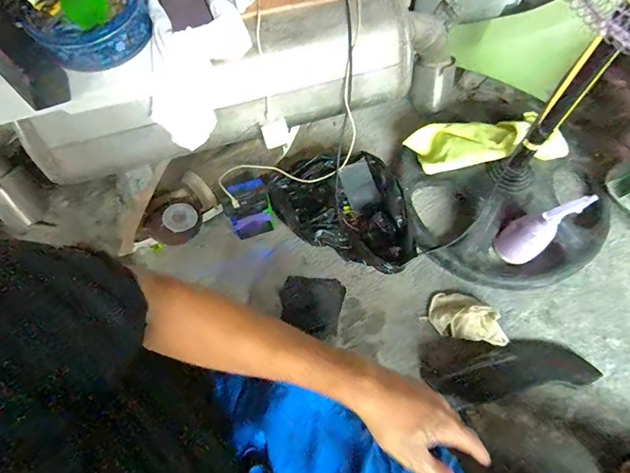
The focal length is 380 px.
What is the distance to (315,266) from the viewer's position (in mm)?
834

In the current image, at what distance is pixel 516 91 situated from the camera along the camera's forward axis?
977 millimetres

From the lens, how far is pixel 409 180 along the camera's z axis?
2.922 feet

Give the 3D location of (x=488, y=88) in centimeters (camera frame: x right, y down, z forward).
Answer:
(46.3, -39.4, 100.4)

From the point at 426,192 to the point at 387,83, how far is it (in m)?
0.26

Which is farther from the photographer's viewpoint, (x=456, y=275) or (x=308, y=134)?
(x=308, y=134)

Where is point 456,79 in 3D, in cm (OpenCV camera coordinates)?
(37.6, -41.7, 100.4)

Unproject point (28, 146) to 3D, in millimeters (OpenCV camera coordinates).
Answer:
(-483, -151, 634)

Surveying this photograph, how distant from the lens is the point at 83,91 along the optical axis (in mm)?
613

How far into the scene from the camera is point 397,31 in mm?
713

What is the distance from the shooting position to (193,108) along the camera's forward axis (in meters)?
0.68

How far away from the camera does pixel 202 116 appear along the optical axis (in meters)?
0.69

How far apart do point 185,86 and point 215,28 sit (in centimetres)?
10.9

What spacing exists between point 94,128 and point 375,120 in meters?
0.66

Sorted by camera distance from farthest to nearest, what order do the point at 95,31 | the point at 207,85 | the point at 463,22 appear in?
the point at 463,22
the point at 207,85
the point at 95,31

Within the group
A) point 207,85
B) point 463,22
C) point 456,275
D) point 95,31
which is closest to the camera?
point 95,31

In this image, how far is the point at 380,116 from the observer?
1.02m

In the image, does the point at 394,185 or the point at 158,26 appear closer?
the point at 158,26

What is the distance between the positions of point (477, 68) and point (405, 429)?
2.952 ft

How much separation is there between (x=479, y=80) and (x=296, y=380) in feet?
3.20

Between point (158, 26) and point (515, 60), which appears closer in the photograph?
point (158, 26)

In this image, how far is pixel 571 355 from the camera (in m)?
0.75

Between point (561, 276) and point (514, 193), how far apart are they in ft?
0.67
